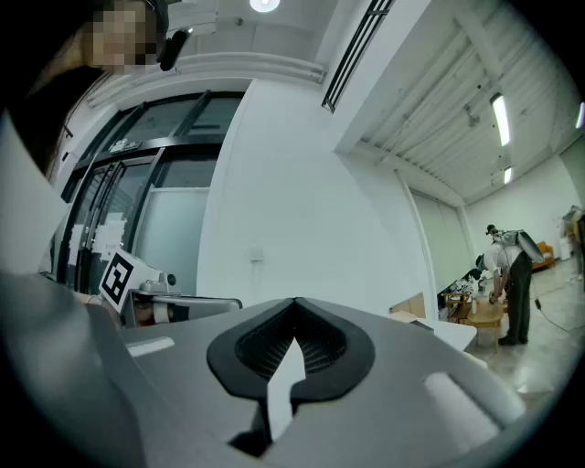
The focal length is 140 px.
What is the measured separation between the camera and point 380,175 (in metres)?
1.569

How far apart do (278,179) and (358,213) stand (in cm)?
79.5

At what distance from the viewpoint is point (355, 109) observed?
0.984 meters

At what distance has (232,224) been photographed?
90.0 centimetres

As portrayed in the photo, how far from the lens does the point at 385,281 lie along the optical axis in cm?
106.6

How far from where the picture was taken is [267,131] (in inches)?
51.03

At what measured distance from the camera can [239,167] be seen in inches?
41.69

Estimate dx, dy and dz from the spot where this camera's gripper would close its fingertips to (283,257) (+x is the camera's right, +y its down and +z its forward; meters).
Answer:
(-0.066, 0.127, 0.814)

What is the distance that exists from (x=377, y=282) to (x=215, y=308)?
4.130ft

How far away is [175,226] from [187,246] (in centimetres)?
24.6

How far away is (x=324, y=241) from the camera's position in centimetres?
103.6

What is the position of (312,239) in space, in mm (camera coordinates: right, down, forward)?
(130, 62, 1017)

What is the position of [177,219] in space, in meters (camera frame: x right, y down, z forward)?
(-1.086, -0.101, 1.058)

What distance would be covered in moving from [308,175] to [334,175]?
0.933 feet

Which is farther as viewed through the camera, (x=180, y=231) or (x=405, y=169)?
(x=405, y=169)

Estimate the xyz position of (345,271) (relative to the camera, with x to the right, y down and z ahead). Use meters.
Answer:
(0.394, 0.317, 0.999)

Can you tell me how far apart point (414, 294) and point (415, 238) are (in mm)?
692

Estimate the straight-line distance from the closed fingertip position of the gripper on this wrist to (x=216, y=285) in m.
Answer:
0.843

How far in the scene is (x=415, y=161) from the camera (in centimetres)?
176.8

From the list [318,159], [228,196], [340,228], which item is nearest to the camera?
[228,196]

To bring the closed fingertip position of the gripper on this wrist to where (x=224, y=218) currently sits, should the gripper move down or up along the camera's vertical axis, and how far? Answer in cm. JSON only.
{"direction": "up", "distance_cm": 13.5}

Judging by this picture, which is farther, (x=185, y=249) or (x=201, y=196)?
(x=201, y=196)

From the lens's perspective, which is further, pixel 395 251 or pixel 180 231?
pixel 395 251

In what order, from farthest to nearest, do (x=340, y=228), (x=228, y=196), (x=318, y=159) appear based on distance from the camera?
1. (x=318, y=159)
2. (x=340, y=228)
3. (x=228, y=196)

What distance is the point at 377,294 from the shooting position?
3.304 feet

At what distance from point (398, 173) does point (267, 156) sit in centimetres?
193.6

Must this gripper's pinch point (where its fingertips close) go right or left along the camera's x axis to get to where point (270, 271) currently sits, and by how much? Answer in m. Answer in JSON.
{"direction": "left", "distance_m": 0.152}
